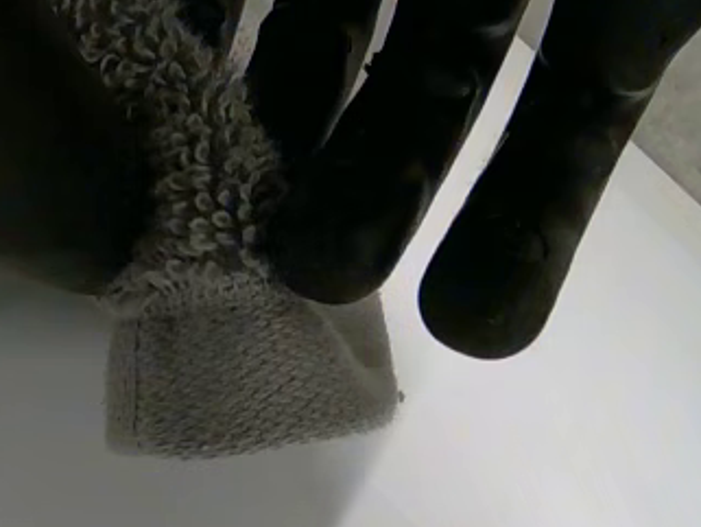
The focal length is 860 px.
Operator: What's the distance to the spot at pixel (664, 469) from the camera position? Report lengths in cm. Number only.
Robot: 28.9
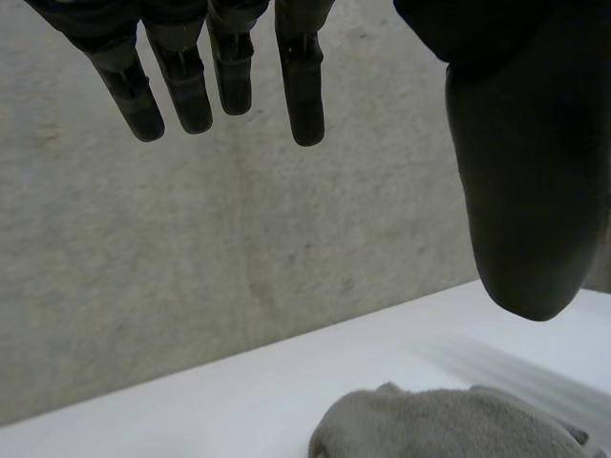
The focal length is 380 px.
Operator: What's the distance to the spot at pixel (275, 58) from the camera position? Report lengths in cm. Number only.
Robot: 67.5
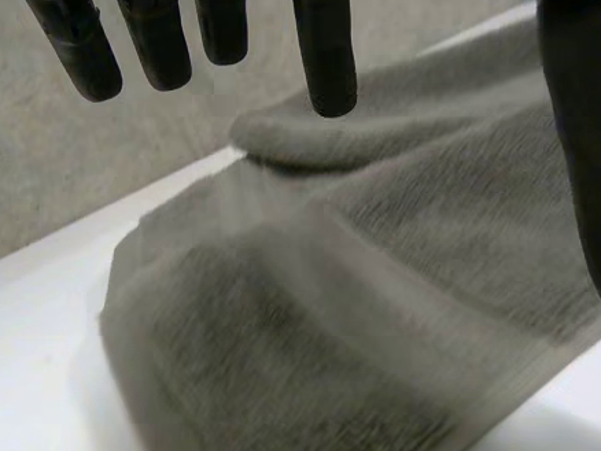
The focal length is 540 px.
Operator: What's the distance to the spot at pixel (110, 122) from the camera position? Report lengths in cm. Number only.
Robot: 64.9
